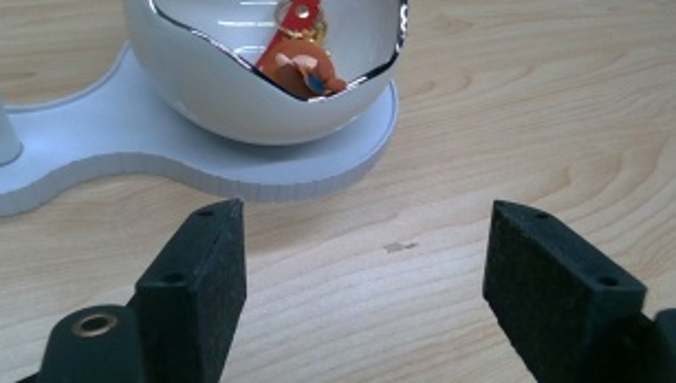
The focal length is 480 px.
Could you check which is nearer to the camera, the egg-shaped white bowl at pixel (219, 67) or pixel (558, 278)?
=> pixel (558, 278)
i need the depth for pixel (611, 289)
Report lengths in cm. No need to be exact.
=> 7 cm
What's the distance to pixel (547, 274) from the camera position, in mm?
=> 82 mm
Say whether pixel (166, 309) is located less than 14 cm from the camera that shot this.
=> yes
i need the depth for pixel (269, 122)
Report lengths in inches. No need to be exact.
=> 9 in
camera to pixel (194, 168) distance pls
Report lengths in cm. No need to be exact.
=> 27 cm
